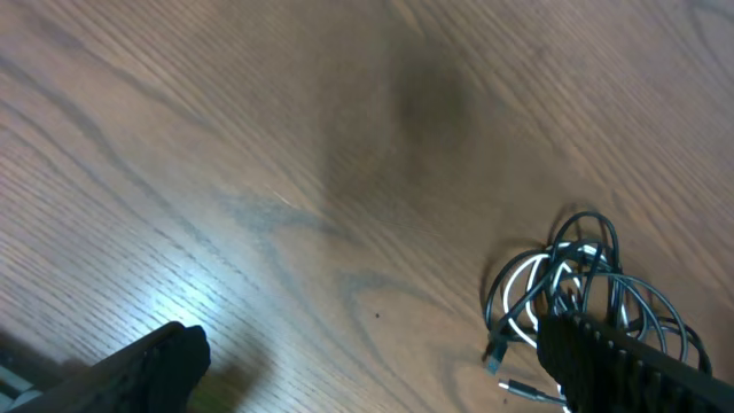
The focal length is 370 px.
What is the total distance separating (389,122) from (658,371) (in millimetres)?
279

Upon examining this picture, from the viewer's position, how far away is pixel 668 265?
14.90 inches

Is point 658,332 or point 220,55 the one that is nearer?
point 220,55

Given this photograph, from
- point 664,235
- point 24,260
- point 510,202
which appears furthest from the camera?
point 664,235

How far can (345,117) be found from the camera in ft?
1.034

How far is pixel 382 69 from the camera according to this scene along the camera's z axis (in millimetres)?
325

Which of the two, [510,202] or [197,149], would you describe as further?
[510,202]

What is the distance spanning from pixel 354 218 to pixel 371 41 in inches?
6.08

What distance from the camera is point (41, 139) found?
267mm

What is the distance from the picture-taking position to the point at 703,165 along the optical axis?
0.395 m

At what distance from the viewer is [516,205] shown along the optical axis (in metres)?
0.345

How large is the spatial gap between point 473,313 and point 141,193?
289 mm

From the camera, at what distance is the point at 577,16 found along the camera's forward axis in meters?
0.371

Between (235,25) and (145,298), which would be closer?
(145,298)

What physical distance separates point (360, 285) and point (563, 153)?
233 mm

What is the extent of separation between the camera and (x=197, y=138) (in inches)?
11.40

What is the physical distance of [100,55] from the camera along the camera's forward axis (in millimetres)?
278

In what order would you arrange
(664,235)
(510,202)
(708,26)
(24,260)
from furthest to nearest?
1. (708,26)
2. (664,235)
3. (510,202)
4. (24,260)

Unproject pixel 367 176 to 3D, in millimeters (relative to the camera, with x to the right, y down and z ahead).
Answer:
(-2, -26, 317)

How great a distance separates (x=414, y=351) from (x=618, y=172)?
0.270 meters

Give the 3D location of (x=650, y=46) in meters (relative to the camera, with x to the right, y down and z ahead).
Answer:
(0.296, -0.169, 0.389)

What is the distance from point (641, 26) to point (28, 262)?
0.590 m

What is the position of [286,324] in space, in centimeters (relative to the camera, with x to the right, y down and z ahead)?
(-6.7, 9.3, 29.7)
